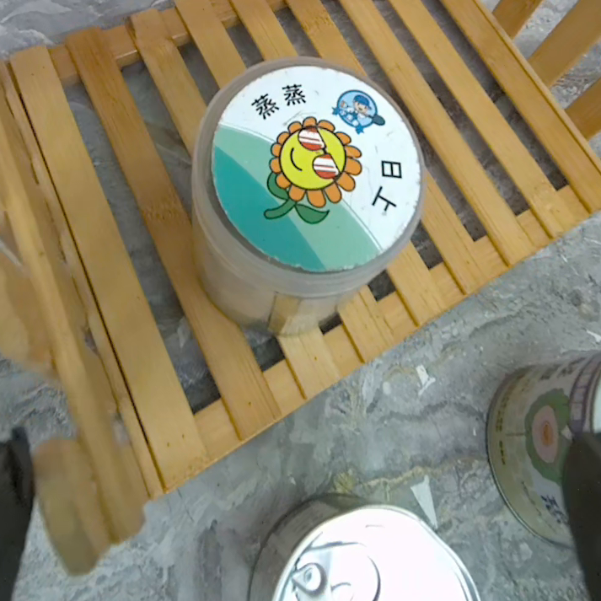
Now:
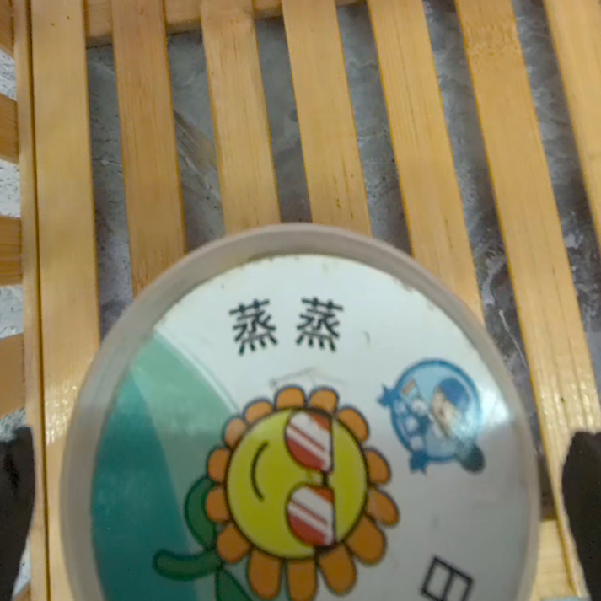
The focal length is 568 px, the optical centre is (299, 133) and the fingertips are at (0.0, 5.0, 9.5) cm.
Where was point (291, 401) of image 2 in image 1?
[296, 128]
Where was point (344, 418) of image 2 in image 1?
[321, 125]
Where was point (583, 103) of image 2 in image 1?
[379, 46]
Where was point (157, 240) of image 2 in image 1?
[155, 193]
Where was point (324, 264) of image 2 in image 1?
[284, 71]
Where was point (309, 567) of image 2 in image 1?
[334, 186]
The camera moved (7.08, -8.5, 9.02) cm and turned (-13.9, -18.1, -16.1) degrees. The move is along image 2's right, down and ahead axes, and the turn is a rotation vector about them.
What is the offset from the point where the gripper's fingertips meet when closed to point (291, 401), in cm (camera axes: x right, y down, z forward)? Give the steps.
Same point in image 1: (296, 128)
Lens distortion: small
Corrected for the turn = (296, 128) rotated by (13.9, 18.1, 16.1) degrees = (505, 10)
Disparity in y = 10 - 401 = -391 px
Pixels from centre = 10 - 133 = -123 px
Depth = (focal length × move down - pixels from centre × move ahead) / disparity = (568 × (-8.5) - (-123) × 9.02) / (-391) = (-4828 - (-1109.46)) / (-391) = -3718.54 / (-391) = 9.5 cm
Right of the camera ≈ -0.1 cm
Down from the camera ≈ 4.2 cm
Offset = (right, down, depth) - fingertips = (-0.1, 4.2, 9.5) - (0.0, 5.0, 9.5) = (-0.1, -0.8, 0.0) cm
Would the fingertips close on that exact spot? yes
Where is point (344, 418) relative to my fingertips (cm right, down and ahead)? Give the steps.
Same point in image 1: (321, 125)
Lens distortion: small
Corrected for the turn = (321, 125) rotated by (13.9, 18.1, 16.1) degrees = (534, 14)
Disparity in y = 14 - 418 = -404 px
Pixels from centre = 14 - 133 = -119 px
Depth = (focal length × move down - pixels from centre × move ahead) / disparity = (568 × (-8.5) - (-119) × 9.02) / (-404) = (-4828 - (-1073.38)) / (-404) = -3754.62 / (-404) = 9.3 cm
Right of the camera ≈ 0.7 cm
Down from the camera ≈ 4.4 cm
Offset = (right, down, depth) - fingertips = (0.7, 4.4, 9.3) - (0.0, 5.0, 9.5) = (0.7, -0.6, -0.2) cm
Would the fingertips close on that exact spot? yes
